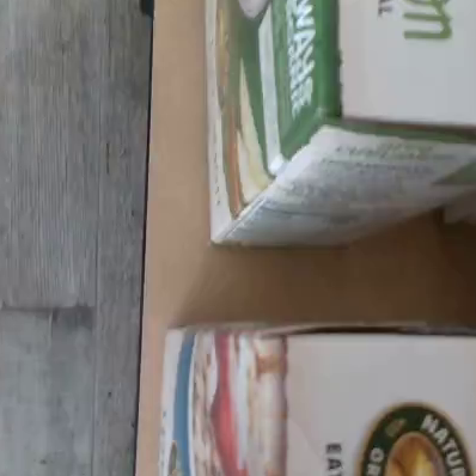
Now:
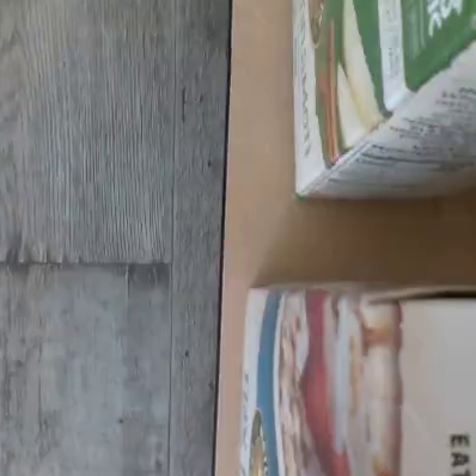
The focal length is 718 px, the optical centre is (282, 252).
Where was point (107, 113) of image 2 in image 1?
[33, 164]
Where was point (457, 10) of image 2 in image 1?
[308, 101]
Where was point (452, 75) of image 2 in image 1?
[313, 149]
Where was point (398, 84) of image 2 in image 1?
[277, 153]
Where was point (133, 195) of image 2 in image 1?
[58, 242]
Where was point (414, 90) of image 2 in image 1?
[288, 159]
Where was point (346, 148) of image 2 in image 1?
[245, 203]
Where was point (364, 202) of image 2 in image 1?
[274, 248]
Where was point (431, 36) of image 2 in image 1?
[293, 118]
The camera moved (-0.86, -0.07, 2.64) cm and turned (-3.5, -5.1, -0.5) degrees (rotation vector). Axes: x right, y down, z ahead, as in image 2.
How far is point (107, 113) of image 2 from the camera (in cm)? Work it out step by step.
Same point in image 1: (33, 164)
Lens distortion: small
With the camera's turn undone = (33, 164) rotated by (3.5, 5.1, 0.5) degrees = (102, 120)
Disparity in y = 120 - 113 = 7 px, too small to triangulate
Estimated depth: about 38.0 cm
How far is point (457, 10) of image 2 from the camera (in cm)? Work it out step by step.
Same point in image 1: (308, 101)
Lens distortion: small
With the camera's turn undone = (308, 101) rotated by (3.5, 5.1, 0.5) degrees = (375, 54)
Disparity in x = 375 - 457 = -82 px
Pixels from centre = 375 - 282 = 93 px
Depth = (focal length * move right - pixels from centre * move ahead) / disparity = (718 * (-0.86) - 93 * 2.64) / (-82) = (-617.48 - 245.52) / (-82) = -863 / (-82) = 10.5 cm
